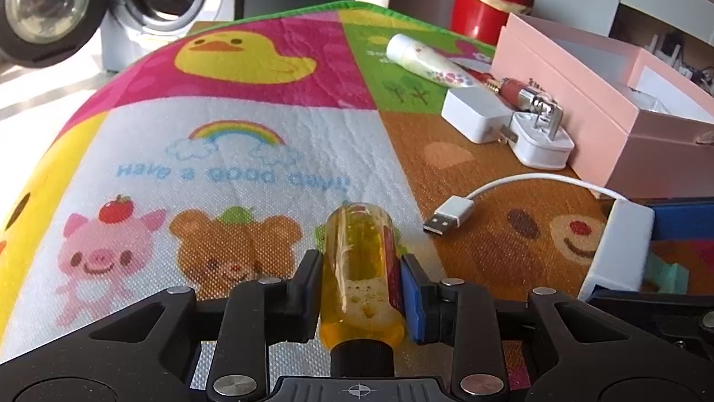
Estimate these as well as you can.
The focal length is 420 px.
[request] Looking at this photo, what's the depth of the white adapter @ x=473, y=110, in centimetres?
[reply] approx. 27.2 centimetres
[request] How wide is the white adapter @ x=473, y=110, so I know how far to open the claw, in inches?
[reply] approx. 1.9 inches
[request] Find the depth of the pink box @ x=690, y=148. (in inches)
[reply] approx. 9.0 inches
